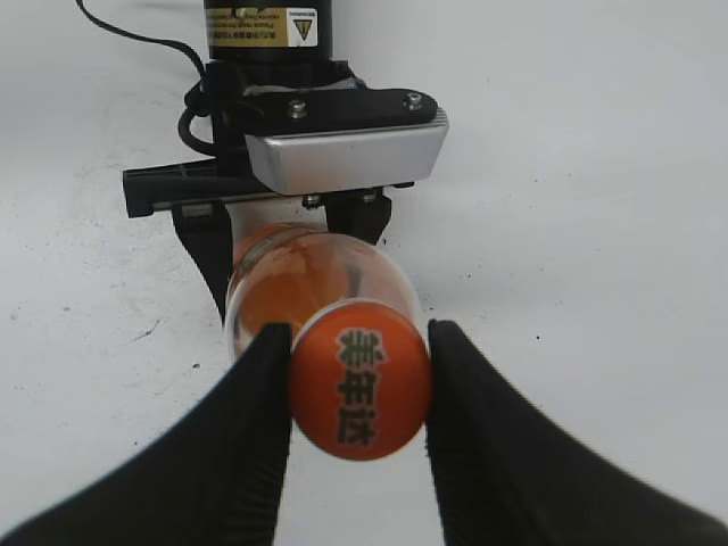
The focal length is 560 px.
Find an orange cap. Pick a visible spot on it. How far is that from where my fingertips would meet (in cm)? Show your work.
Where the fingertips would meet: pixel (360, 369), depth ≈ 12.1 cm
Orange cap: pixel (360, 387), depth ≈ 10.6 cm
Forward = object depth - fingertip depth = 10.6 - 12.1 = -1.5 cm
Right of the fingertips ≈ 0.0 cm
Down from the fingertips ≈ 0.0 cm
Straight-line distance = √(forward² + right² + down²) = √((-1.5)² + 0.0² + 0.0²) = 1.5 cm
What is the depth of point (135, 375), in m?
0.33
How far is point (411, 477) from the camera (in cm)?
36.8
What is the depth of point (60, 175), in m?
0.31
